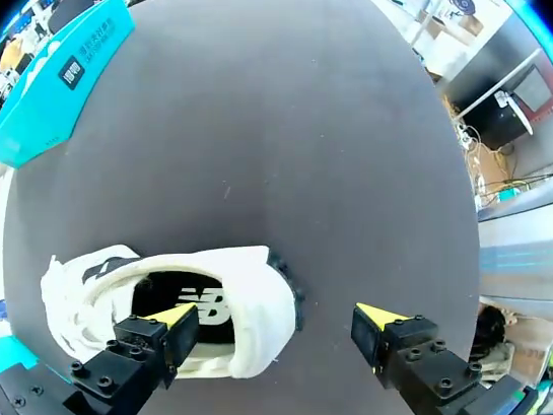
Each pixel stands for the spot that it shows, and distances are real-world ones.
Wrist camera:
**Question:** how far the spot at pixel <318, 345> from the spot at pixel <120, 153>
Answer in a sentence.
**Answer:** The direct distance between the spot at pixel <318, 345> and the spot at pixel <120, 153> works out to 31.9cm.

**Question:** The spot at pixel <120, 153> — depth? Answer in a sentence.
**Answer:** From the lens, the spot at pixel <120, 153> is about 21.5cm away.

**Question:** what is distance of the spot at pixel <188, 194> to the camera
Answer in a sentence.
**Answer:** The depth of the spot at pixel <188, 194> is 20.6cm.

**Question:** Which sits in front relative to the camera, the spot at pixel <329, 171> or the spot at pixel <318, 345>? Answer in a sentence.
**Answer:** In the comparison between the spot at pixel <329, 171> and the spot at pixel <318, 345>, the closer to the camera is the spot at pixel <318, 345>.

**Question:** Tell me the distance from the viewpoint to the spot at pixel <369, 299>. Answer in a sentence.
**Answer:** The distance between the lens and the spot at pixel <369, 299> is 18.8cm.

